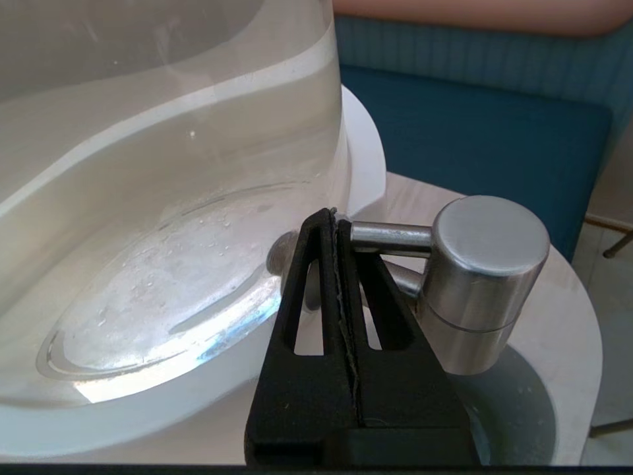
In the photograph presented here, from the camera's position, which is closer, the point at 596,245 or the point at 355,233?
the point at 355,233

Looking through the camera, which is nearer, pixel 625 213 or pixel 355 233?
pixel 355 233

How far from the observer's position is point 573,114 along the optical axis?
97.8 centimetres

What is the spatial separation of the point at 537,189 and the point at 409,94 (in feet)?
1.382

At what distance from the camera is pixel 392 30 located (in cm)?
107.4

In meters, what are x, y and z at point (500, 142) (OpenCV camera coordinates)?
(0.399, -0.206, 0.958)

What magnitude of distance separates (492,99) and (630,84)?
26.1 cm

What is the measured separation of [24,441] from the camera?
0.115m

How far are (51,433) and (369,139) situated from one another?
0.149m

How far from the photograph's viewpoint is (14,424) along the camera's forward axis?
118 mm

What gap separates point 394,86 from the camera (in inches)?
44.97

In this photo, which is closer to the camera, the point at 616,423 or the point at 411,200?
the point at 411,200

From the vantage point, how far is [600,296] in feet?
3.684

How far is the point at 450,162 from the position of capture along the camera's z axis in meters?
0.942

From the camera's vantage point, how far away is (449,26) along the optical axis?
1005 mm

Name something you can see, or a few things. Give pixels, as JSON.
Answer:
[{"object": "tap", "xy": [482, 278]}]

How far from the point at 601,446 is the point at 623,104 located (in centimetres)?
72.9

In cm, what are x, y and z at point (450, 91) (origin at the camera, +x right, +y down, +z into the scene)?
(33.2, -36.6, 109.7)
